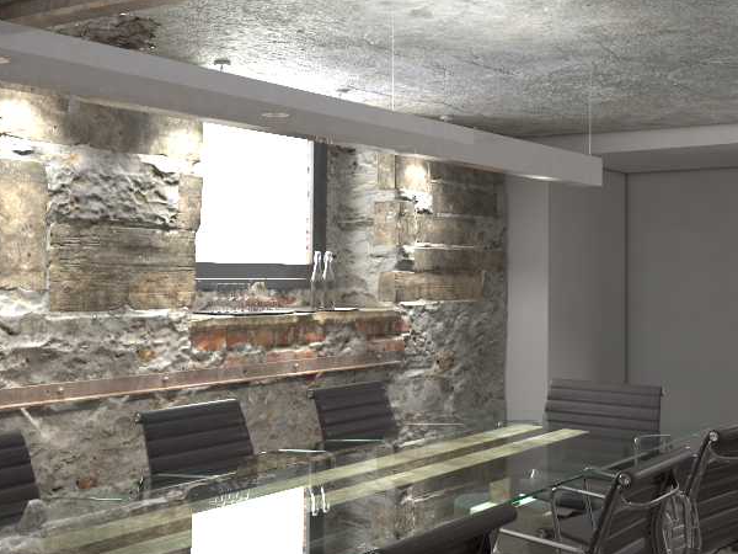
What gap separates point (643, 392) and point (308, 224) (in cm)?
224

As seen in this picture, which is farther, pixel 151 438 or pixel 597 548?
pixel 151 438

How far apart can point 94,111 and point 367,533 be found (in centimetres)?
237

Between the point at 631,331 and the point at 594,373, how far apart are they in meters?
0.65

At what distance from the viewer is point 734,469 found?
3.53 metres

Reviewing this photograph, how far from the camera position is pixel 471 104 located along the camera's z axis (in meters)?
5.70

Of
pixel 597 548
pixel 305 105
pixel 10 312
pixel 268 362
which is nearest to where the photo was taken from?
pixel 597 548

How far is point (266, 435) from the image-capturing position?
200 inches

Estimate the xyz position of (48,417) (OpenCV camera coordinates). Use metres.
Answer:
(-1.20, 0.53, 4.02)

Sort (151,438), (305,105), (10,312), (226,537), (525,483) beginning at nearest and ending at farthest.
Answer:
(226,537) < (305,105) < (525,483) < (151,438) < (10,312)

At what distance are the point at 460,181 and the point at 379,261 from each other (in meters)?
0.87

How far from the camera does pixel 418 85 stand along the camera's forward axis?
16.8 ft

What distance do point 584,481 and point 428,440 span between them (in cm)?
56

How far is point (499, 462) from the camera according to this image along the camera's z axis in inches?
132

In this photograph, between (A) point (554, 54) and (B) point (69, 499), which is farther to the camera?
(A) point (554, 54)

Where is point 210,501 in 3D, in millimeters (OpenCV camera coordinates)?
(-390, 552, 2689)

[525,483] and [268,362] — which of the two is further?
[268,362]

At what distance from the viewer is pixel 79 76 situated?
2.13 m

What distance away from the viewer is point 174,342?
179 inches

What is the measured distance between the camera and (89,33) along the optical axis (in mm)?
4026

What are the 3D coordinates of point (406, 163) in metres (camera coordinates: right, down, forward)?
(0.21, -0.64, 6.12)

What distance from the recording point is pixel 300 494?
2807 millimetres

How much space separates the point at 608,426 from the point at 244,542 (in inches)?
86.8
